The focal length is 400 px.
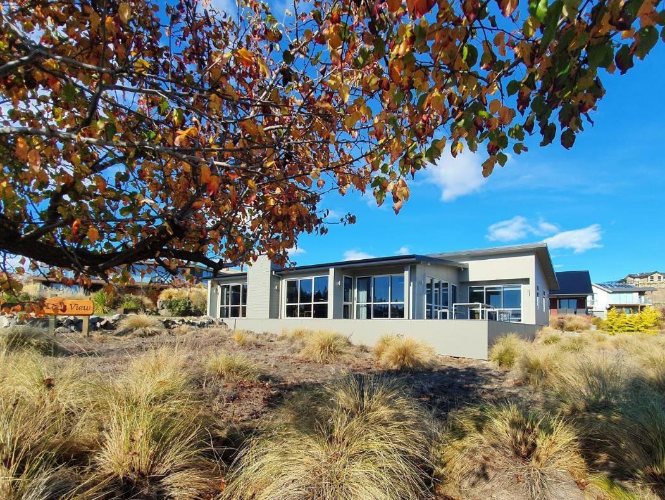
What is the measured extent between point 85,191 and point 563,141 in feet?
10.8

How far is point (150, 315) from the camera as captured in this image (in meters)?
21.9

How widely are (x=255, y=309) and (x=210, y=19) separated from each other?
17752 millimetres

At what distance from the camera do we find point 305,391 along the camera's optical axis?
17.3ft

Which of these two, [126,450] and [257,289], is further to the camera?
[257,289]

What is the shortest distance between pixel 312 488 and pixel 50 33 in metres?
4.14

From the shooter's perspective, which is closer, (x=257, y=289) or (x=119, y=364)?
(x=119, y=364)

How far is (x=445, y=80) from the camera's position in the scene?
2.59m

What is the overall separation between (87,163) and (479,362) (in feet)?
33.3

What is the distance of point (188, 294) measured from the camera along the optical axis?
1105 inches

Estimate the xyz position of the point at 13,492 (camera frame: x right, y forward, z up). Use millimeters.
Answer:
(-1926, 2283, -1464)

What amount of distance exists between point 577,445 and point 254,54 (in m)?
4.87

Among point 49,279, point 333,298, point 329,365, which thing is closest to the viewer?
point 49,279

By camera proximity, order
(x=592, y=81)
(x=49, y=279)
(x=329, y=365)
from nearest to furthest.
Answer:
1. (x=592, y=81)
2. (x=49, y=279)
3. (x=329, y=365)

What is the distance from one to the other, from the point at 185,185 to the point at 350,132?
5.08 feet

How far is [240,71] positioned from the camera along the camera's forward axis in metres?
3.60

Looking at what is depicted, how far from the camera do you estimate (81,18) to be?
2.91 metres

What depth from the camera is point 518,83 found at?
2249 millimetres

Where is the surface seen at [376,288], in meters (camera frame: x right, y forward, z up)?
(1.89, 17.33, -1.68)

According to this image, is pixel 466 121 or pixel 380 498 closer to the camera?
pixel 466 121

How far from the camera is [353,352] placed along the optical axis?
1047 centimetres

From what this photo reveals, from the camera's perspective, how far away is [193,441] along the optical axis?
12.0ft

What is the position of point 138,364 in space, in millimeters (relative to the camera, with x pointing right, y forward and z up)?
(-2761, 5530, -1634)
